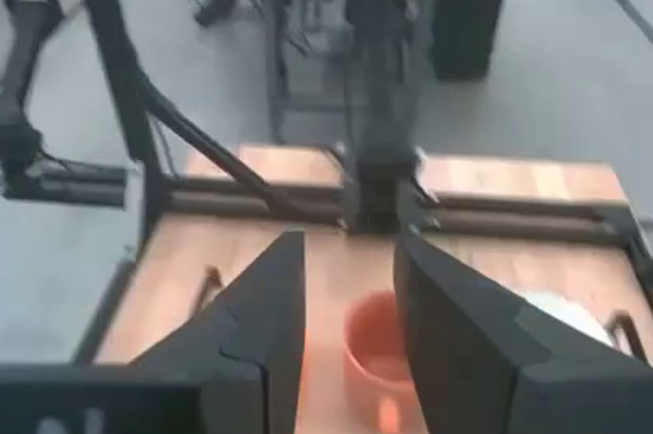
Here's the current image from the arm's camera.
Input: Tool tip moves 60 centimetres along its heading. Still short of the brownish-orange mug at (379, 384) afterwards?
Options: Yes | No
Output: No
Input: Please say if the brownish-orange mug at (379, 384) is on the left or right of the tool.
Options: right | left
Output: right
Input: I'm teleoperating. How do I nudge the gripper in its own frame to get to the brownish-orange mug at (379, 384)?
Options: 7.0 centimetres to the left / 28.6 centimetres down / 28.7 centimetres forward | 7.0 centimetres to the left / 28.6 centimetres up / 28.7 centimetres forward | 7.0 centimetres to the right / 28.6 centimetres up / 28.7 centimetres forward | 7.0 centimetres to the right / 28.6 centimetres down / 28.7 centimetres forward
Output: 7.0 centimetres to the right / 28.6 centimetres down / 28.7 centimetres forward
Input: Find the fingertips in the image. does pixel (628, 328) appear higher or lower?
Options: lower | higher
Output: lower
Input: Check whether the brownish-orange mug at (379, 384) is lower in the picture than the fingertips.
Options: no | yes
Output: yes
